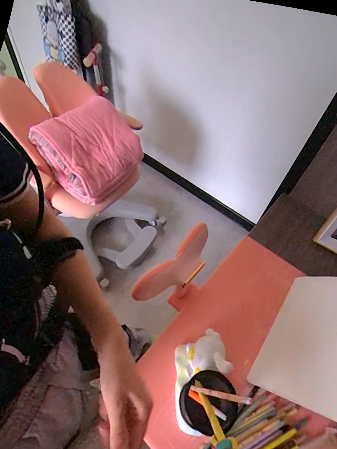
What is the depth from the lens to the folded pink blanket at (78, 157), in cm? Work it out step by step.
Opposite edges: (51, 117), (107, 199)
Physical span parallel to the image plane ≈ 39.2 cm
Span in pixels = √((107 − 51)² + (199 − 117)²) = 99 px
Focal length ≈ 250 px
Distance = focal length × physical span / span in pixels = 250 × 39.2 / 99 = 99.0 cm
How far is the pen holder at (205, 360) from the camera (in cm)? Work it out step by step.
Opposite edges: (202, 335), (202, 435)
Physical span parallel to the image plane ≈ 15.9 cm
Span in pixels = 435 − 335 = 100 px
Distance = focal length × physical span / span in pixels = 250 × 15.9 / 100 = 39.8 cm
